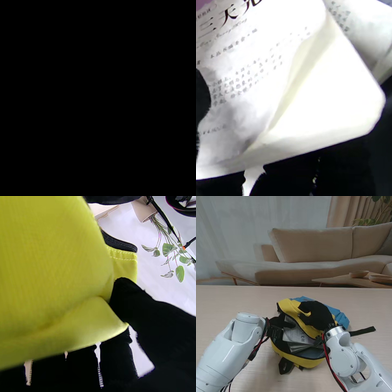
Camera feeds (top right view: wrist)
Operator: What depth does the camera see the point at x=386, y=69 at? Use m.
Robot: I'd estimate 0.143 m.
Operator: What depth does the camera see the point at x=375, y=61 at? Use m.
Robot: I'd estimate 0.142 m.
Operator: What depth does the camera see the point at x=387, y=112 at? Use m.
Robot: I'd estimate 0.150 m.
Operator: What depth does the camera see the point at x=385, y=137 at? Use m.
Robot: I'd estimate 0.149 m.
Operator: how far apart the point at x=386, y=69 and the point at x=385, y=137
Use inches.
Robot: Roughly 1.5 in in a straight line.
